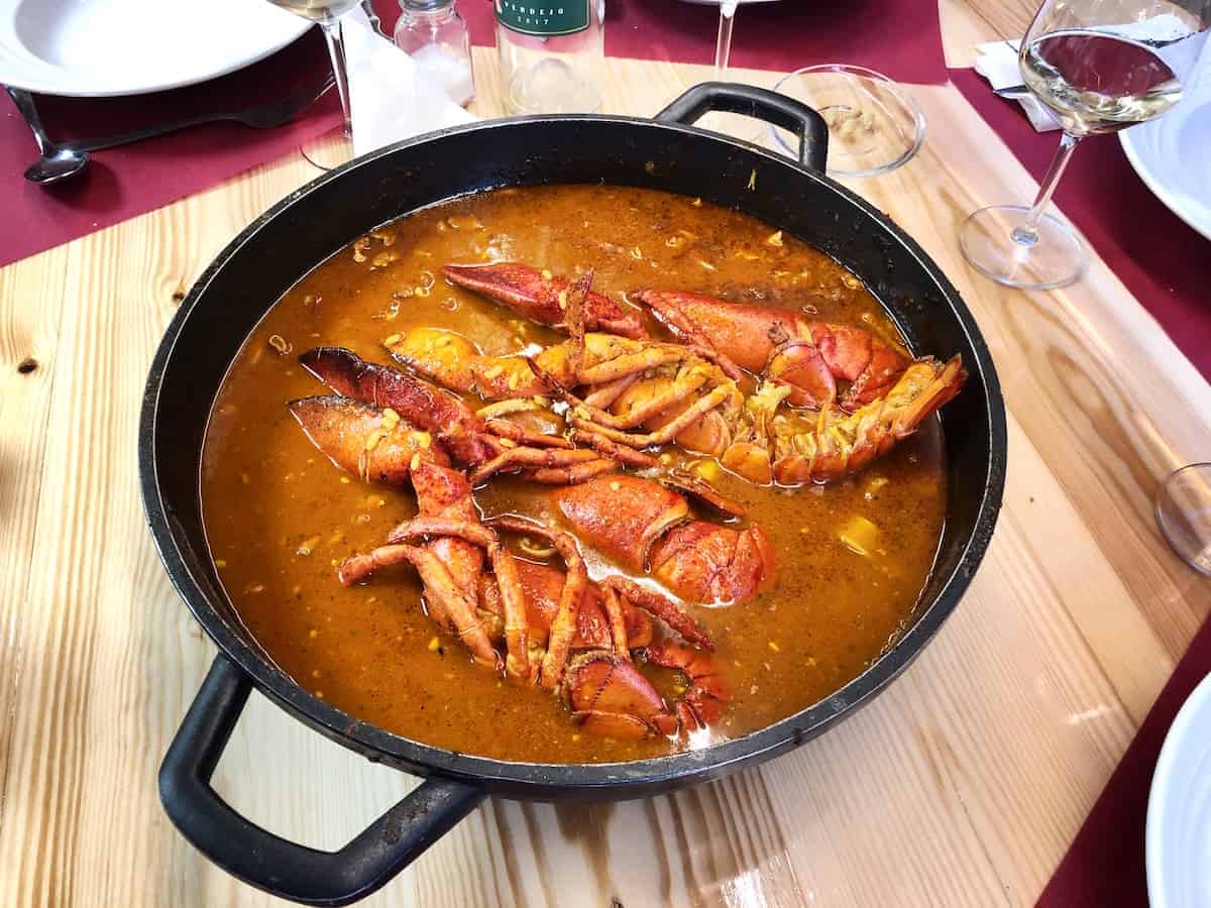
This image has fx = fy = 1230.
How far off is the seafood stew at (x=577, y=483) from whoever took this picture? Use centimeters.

52.1cm

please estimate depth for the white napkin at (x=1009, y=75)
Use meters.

0.735m

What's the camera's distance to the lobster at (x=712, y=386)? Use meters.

0.541m

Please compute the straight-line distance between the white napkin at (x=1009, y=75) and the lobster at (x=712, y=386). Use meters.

0.337m

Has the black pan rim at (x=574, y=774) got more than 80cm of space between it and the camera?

Nope

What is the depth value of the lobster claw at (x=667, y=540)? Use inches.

19.9in

